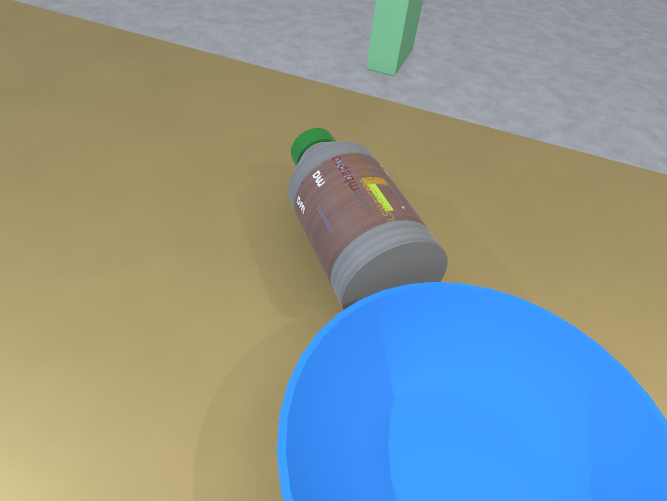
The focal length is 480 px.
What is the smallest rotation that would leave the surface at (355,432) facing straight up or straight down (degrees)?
33 deg.
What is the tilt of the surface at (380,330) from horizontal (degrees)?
55 deg.
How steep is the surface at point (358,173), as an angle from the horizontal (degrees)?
2 deg.
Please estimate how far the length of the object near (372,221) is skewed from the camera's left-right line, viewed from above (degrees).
69 deg.
